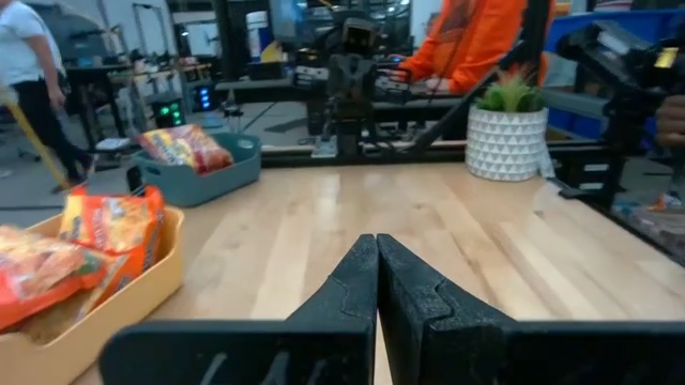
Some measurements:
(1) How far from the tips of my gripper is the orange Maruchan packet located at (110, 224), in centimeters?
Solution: 34.2
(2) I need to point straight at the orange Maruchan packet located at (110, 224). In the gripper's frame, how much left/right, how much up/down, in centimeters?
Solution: 24.7 to the left / 9.0 down
